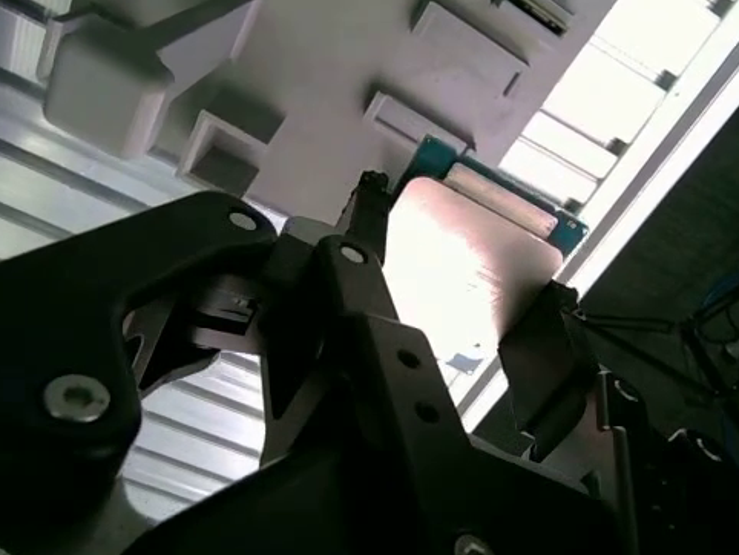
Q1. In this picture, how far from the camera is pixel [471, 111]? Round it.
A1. 31 cm

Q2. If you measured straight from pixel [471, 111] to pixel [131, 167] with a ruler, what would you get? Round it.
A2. 19 cm

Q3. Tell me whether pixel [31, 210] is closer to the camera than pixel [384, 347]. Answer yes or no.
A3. no

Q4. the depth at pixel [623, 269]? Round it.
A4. 129 cm

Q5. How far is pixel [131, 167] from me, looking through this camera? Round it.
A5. 35 cm

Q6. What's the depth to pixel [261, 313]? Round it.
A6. 11 cm

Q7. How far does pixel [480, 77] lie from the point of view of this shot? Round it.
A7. 29 cm

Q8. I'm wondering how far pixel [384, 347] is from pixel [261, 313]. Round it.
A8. 3 cm

